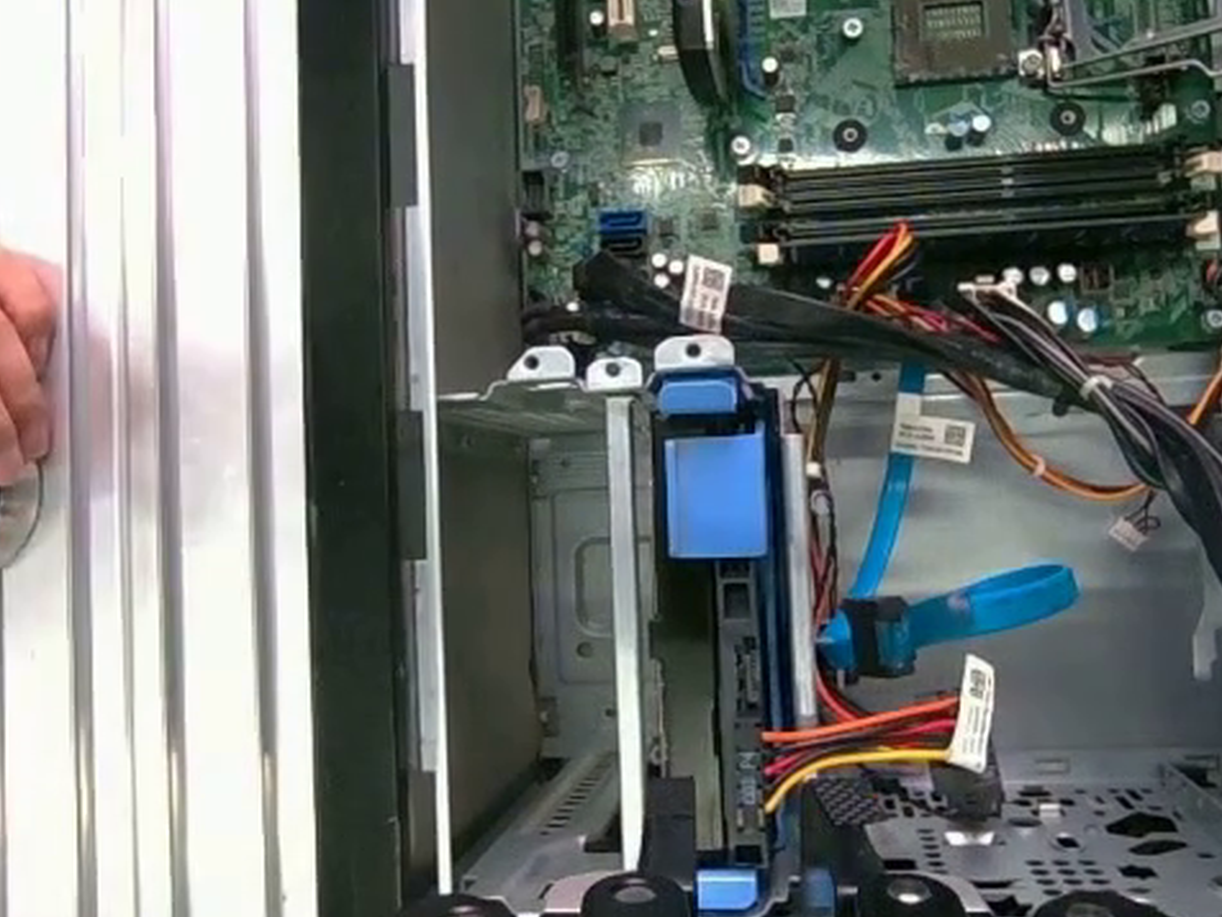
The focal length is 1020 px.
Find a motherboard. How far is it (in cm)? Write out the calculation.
Location: (815, 26)
Edge pixels: (522, 78), (1220, 78)
Size in the image = 1220 - 522 = 698 px
Real size: about 24.6 cm
Distance from the camera = focal length * real size / size in the image = 1020 * 24.6 / 698 = 35.9 cm
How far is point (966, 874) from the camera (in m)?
0.278
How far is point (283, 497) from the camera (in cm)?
40.1
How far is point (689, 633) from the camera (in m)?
0.224
